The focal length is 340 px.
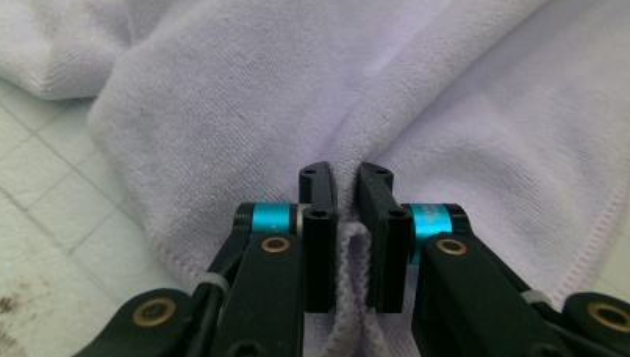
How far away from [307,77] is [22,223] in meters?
0.107

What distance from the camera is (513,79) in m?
0.136

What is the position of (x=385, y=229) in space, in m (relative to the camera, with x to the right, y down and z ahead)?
(0.016, 0.011, 0.076)

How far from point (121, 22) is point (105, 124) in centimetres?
5.1

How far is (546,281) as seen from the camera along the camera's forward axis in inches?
3.70

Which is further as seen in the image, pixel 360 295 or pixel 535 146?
pixel 535 146

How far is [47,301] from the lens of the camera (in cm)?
10.1

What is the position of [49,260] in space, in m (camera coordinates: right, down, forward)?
(-0.085, 0.026, 0.106)

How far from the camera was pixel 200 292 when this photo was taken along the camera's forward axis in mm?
61

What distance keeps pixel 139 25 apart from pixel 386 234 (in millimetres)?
110

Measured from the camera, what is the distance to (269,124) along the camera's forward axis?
0.336ft

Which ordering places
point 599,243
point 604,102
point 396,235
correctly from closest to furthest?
1. point 396,235
2. point 599,243
3. point 604,102

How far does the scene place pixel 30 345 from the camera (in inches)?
3.80

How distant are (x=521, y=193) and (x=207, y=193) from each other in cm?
9.3

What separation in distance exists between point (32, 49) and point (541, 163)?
0.649 ft

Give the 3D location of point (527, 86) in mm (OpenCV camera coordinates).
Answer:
(85, -37, 136)

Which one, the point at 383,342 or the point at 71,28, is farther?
the point at 71,28

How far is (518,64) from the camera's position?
0.139 meters

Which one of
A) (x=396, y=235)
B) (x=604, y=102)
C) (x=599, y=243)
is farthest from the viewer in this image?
(x=604, y=102)

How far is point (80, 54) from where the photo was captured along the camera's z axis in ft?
0.417

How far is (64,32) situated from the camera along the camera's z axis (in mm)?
134

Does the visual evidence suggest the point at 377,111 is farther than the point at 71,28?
No
